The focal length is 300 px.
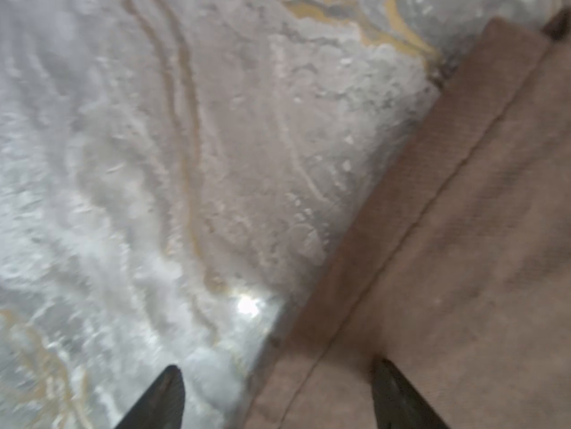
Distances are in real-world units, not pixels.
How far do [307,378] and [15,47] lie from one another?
0.13m

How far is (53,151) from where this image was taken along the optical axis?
0.291ft

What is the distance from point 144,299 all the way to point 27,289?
0.137 ft

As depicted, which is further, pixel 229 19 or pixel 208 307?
pixel 208 307

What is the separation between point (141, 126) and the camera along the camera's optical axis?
0.282 ft

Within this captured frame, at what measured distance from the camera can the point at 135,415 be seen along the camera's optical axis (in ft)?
0.24

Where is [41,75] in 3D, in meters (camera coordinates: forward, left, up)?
(0.082, 0.069, 0.037)

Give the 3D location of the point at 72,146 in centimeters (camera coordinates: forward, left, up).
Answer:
(8.8, 6.4, 1.9)

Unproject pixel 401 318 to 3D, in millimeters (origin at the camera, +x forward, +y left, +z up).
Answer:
(99, -37, -31)

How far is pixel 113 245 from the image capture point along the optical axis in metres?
0.10

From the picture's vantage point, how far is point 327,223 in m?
0.09

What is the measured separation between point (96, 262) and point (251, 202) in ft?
0.18

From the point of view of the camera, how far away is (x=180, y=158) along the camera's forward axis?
0.09m

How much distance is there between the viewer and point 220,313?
10.4cm

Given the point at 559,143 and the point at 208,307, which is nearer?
the point at 559,143

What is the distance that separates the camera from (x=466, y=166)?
3.26 inches

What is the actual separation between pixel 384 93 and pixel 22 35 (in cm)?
9.9

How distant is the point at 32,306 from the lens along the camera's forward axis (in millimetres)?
105

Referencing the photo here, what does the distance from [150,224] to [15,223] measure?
0.04m

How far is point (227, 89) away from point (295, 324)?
0.235 feet

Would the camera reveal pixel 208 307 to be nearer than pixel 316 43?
No
